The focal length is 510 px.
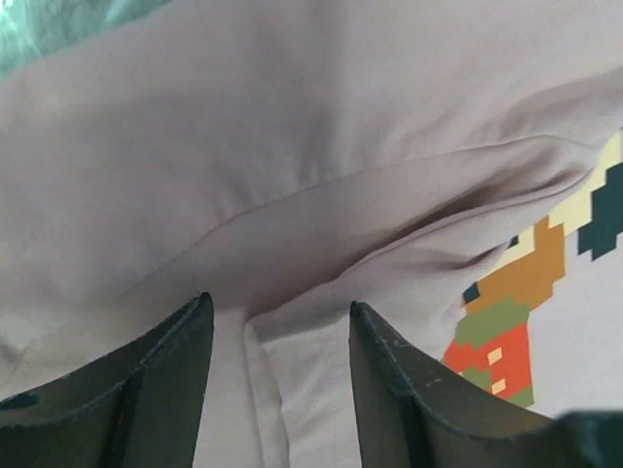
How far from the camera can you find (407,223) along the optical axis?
16.6 cm

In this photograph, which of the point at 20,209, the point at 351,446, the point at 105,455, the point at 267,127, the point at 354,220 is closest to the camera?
the point at 105,455

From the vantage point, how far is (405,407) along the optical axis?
0.07m

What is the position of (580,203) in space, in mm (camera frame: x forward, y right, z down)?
(201, 105, -12)

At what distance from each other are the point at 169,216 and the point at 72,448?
8.1 cm

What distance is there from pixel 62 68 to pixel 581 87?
6.10 inches

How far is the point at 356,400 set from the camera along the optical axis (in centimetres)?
13.0

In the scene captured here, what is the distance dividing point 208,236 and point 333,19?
0.215 feet

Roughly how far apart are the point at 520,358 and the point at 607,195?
7.8 centimetres

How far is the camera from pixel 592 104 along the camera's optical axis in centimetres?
16.9

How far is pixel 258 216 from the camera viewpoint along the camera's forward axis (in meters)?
0.14

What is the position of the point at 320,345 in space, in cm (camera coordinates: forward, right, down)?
(16.9, 0.3, 3.7)

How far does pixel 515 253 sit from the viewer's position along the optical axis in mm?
198

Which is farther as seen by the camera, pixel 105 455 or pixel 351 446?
pixel 351 446

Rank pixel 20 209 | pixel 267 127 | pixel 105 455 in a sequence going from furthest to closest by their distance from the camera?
pixel 267 127 → pixel 20 209 → pixel 105 455

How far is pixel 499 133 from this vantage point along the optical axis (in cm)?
16.3

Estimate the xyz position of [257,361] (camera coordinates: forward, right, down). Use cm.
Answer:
(16.5, -1.8, 4.1)

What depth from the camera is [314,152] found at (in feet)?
0.47

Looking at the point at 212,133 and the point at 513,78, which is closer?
the point at 212,133

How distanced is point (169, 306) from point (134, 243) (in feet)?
0.07

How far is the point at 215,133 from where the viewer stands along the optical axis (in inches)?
5.15

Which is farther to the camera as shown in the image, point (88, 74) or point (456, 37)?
point (456, 37)

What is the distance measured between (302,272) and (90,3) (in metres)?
0.09
